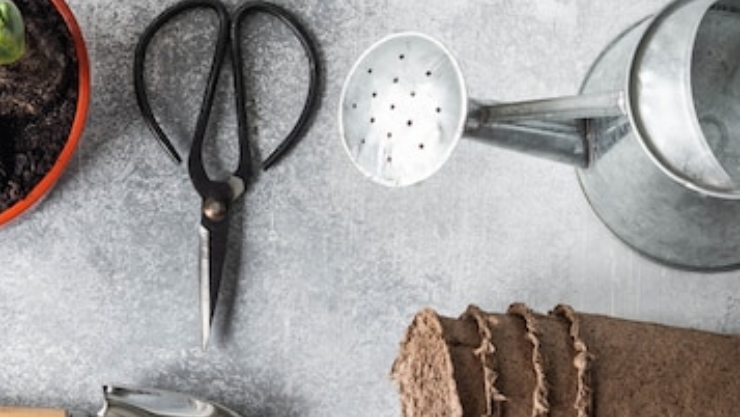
The distance from the camera to the spot at pixel 280,256 is 101.2 centimeters.
The terracotta flower pot at 23,179 appears at a camera distance of 96.9 centimeters.
The terracotta flower pot at 23,179 and the black-handled scissors at 245,164 are 10.7 centimeters apart.
The distance of the spot at pixel 280,256 from the spot at pixel 510,335 is about 14.4 centimeters.
Measured in 3D, the distance from the spot at pixel 722,225 to the spot at pixel 707,23 is 9.1 centimeters.
